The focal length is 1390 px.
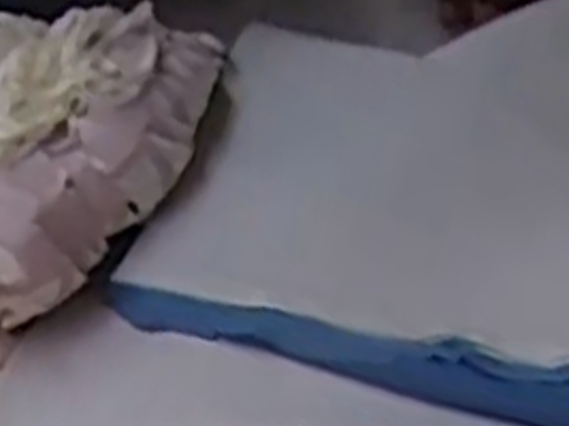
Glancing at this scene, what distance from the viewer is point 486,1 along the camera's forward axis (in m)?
1.718

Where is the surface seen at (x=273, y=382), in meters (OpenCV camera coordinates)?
(-0.009, 0.143, 1.177)

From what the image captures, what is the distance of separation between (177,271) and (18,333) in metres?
0.197

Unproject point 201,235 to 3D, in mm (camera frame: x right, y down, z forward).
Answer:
(-86, 23, 1436)

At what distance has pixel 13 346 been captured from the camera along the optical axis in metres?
1.275

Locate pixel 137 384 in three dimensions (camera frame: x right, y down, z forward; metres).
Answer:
(-0.131, 0.153, 1.246)

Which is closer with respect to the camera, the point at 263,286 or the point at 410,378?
the point at 410,378

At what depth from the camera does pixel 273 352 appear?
116.9cm

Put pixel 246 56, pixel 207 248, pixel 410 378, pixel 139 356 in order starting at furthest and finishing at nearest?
1. pixel 246 56
2. pixel 207 248
3. pixel 139 356
4. pixel 410 378

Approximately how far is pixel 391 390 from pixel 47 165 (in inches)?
14.36

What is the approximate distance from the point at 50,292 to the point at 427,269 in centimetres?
47.2

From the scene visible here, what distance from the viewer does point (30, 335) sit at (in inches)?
50.22

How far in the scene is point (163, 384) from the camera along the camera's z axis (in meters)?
1.234

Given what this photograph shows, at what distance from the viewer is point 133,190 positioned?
4.187 feet

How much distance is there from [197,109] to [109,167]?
0.536 ft

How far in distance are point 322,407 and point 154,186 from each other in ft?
0.931

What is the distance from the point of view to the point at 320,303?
1596mm

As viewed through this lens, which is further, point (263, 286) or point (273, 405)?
point (263, 286)

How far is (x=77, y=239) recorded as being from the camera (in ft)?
4.098

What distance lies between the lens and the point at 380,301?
158.7 cm

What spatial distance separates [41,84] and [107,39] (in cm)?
12.1

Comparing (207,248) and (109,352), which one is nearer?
(109,352)

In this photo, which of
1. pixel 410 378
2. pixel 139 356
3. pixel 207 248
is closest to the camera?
pixel 410 378
